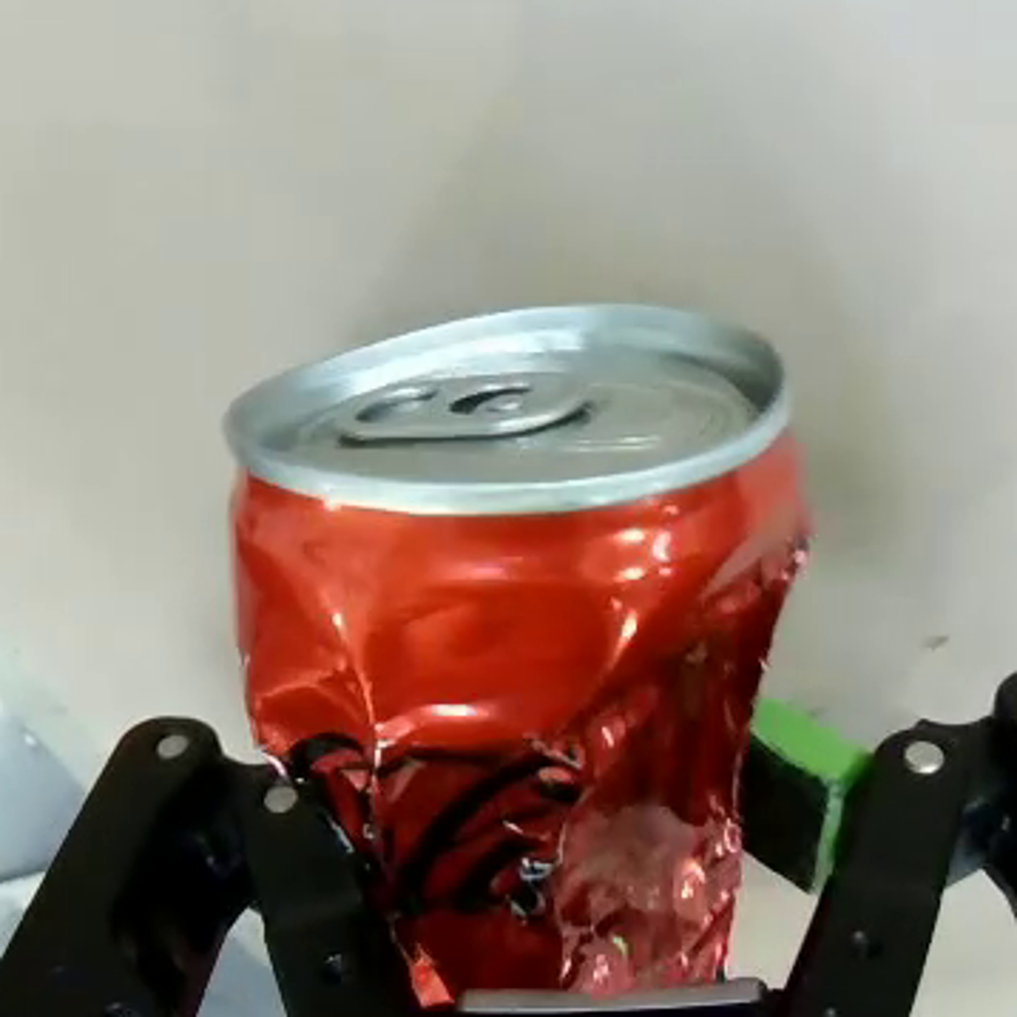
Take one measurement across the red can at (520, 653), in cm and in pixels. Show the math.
Actual span ~ 5.8 cm
Endpoints: (246, 668), (768, 641)
Apparent span = sqrt((768 - 246)**2 + (668 - 641)**2) = 523 px
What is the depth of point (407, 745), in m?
0.10
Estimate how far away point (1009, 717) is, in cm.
10.0
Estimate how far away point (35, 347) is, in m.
0.15
